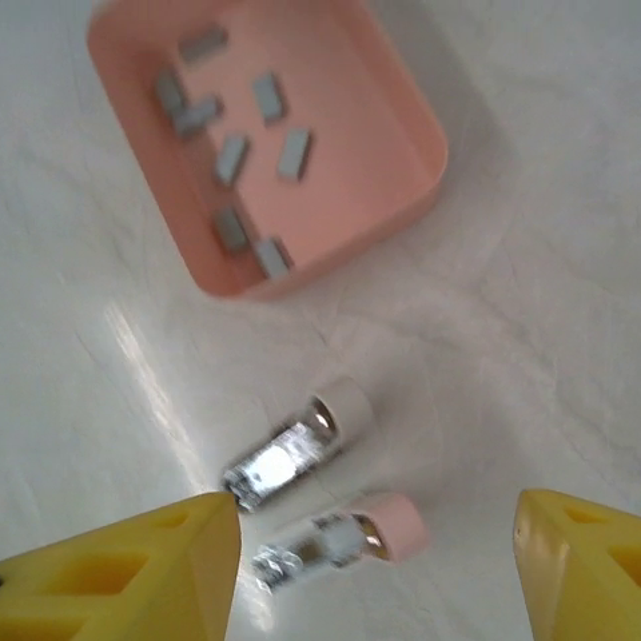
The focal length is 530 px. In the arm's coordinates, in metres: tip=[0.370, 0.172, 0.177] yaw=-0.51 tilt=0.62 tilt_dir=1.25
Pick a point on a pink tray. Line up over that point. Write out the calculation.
Pink tray: at (377, 160)
Where the gripper would land: (418, 445)
Offset right in the picture ≈ -0.018 m
Offset up in the picture ≈ 0.146 m
Picture right, in the arm's axes = (cos(yaw), sin(yaw)) = (cos(-0.51), sin(-0.51)) = (0.873, -0.488)
Picture up, in the arm's axes = (-sin(yaw), cos(yaw)) = (0.488, 0.873)
Move = offset right · picture right + offset up · picture up = -0.018 · (0.873, -0.488) + 0.146 · (0.488, 0.873) = (0.056, 0.136) m
Target = tip + move = (0.370, 0.172) + (0.056, 0.136) = (0.426, 0.308) m
Distance to move = √(0.056² + 0.136²) = 0.147 m
Lined up before moving (within 0.02 m)? 0.147 ≥ 0.02, so no
